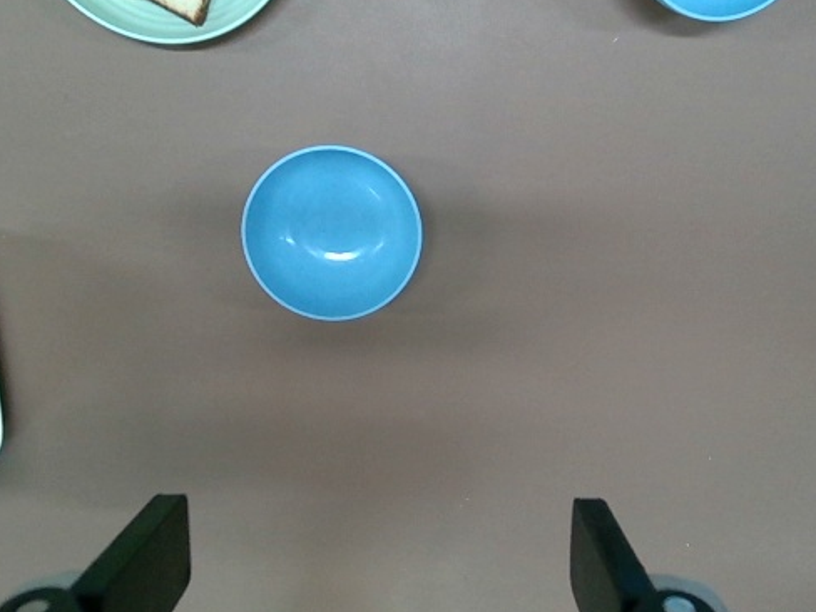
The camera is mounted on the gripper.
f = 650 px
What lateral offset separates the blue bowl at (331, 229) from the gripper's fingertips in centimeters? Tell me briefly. Just about 6.6 cm to the left.
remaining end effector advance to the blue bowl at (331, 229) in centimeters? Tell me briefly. 37.2 cm.
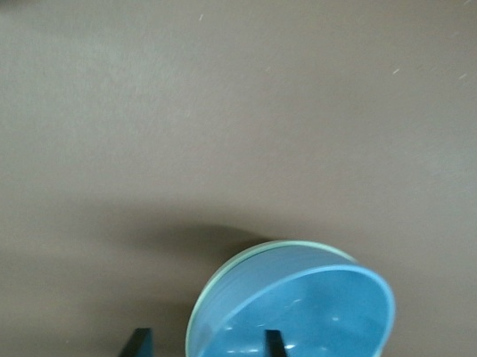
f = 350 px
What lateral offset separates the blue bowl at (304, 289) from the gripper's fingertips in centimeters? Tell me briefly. Just about 6.8 cm to the right.
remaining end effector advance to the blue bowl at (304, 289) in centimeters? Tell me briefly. 10.0 cm.
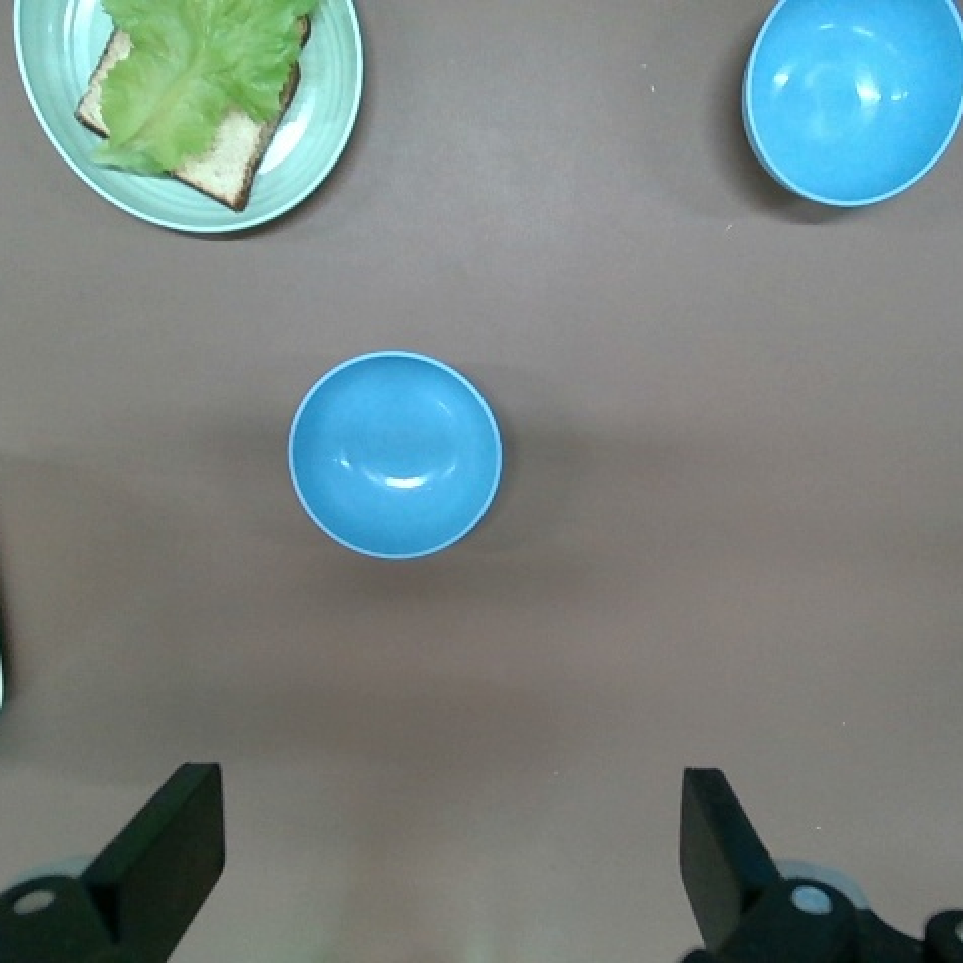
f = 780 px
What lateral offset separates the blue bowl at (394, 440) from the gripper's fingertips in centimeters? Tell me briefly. Just about 6.7 cm to the left.
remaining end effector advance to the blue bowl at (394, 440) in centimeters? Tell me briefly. 37.8 cm.
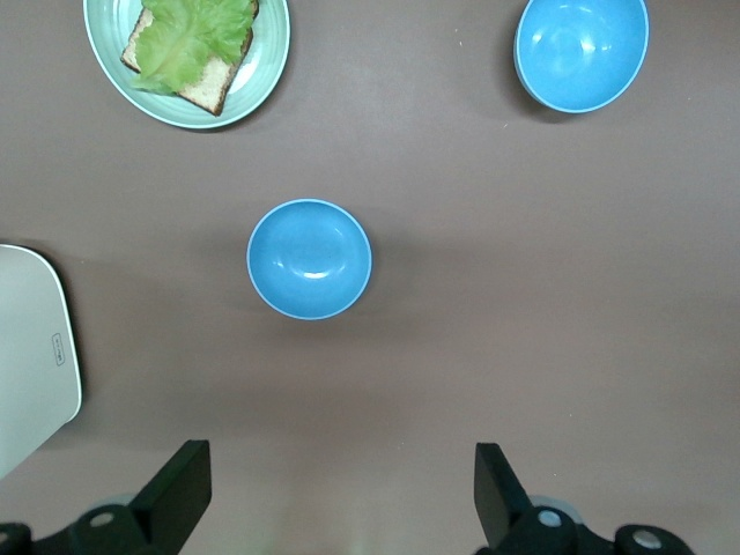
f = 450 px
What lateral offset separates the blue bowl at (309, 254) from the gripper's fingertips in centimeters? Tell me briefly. Just about 6.6 cm to the left.
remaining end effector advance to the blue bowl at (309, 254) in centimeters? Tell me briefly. 37.1 cm.
